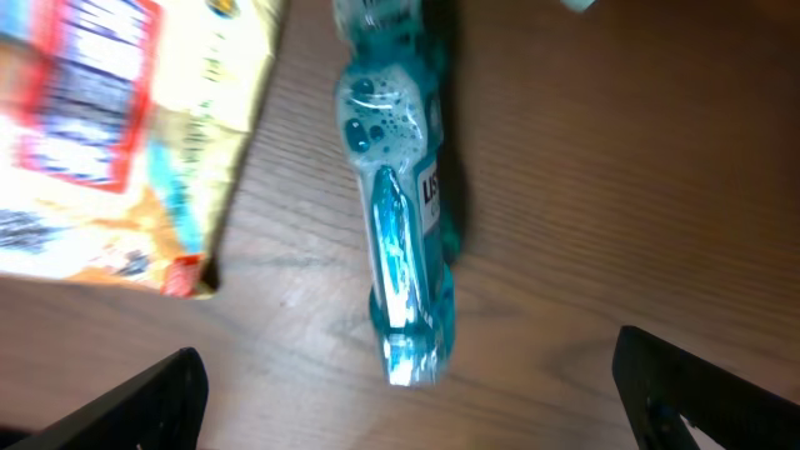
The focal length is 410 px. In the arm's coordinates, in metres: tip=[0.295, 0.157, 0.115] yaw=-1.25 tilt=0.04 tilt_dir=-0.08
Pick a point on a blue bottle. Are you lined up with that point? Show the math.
Blue bottle: pixel (398, 236)
Where the gripper would land: (394, 248)
Gap right in the image ≈ 0.002 m
Gap up in the image ≈ 0.005 m
Image right, in the arm's axes = (cos(yaw), sin(yaw)) = (cos(-1.25), sin(-1.25)) = (0.315, -0.949)
Image up, in the arm's axes = (-sin(yaw), cos(yaw)) = (0.949, 0.315)
Move = gap right × image right + gap up × image up = 0.002 × (0.315, -0.949) + 0.005 × (0.949, 0.315) = (0.005, 0.000) m
Target = tip + move = (0.295, 0.157) + (0.005, 0.000) = (0.300, 0.157) m
Length of the move = √(0.005² + 0.000²) = 0.005 m
Lined up (within 0.02 m)? 0.005 < 0.02, so yes
